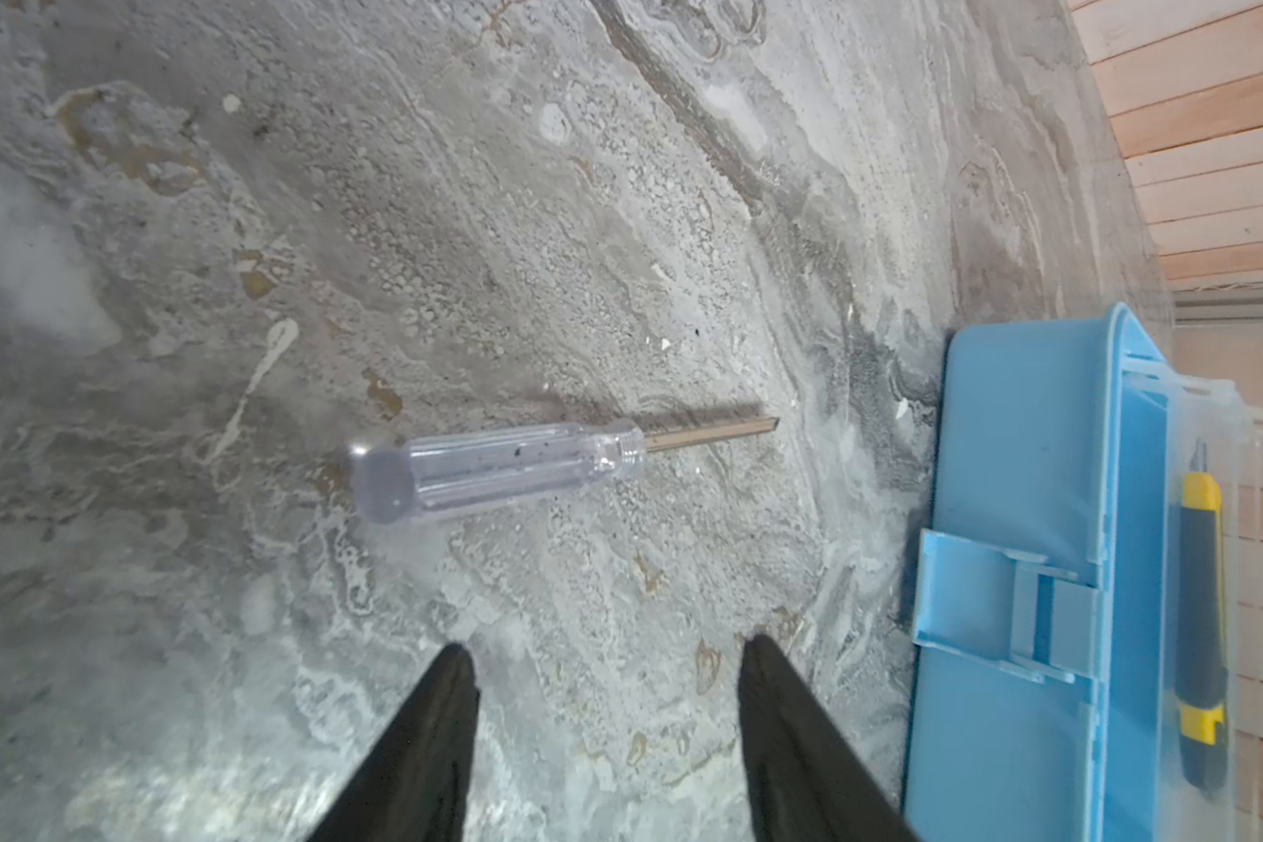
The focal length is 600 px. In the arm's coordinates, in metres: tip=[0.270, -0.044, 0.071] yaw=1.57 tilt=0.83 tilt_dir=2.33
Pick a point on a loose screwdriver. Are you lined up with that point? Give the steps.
Loose screwdriver: pixel (492, 470)
Going straight down, the gripper lands at: (440, 577)
Gap right in the image: about 0.010 m
Gap up in the image: about 0.024 m
Image right, in the arm's axes = (cos(yaw), sin(yaw)) = (cos(1.57), sin(1.57)) = (0.001, 1.000)
Image up, in the arm's axes = (-sin(yaw), cos(yaw)) = (-1.000, 0.001)
Move = gap right * image right + gap up * image up = 0.010 * (0.001, 1.000) + 0.024 * (-1.000, 0.001) = (-0.024, 0.010) m
New position = tip + move = (0.270, -0.044) + (-0.024, 0.010) = (0.246, -0.034) m
Distance to move = sqrt((-0.024)^2 + 0.010^2) = 0.026 m
Lined up (within 0.02 m)? 0.026 >= 0.02, so no
